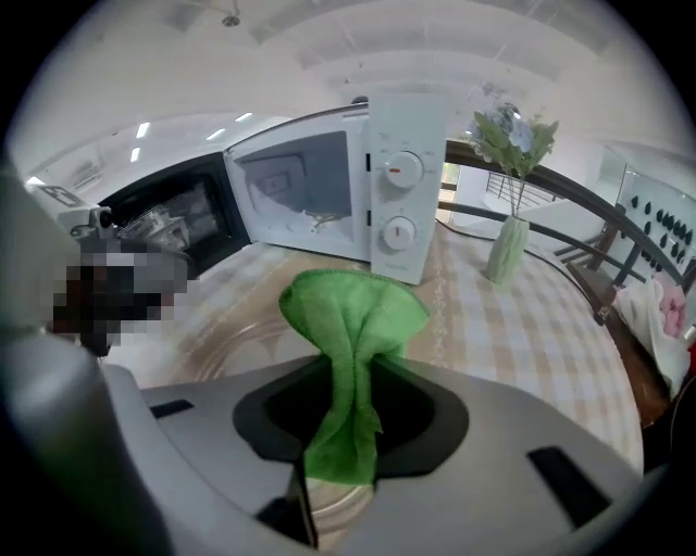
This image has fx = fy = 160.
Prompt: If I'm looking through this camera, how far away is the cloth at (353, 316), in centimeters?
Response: Roughly 10.5 cm from the viewpoint.

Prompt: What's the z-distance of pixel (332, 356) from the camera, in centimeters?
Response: Maybe 9.5 cm.

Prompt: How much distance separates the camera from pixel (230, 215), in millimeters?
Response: 320 mm from the camera.

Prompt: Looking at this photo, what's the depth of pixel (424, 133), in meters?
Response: Approximately 0.123 m.

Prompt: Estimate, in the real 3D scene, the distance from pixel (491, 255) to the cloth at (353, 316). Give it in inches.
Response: Just about 11.9 in.

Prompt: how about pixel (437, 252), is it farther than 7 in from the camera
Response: yes

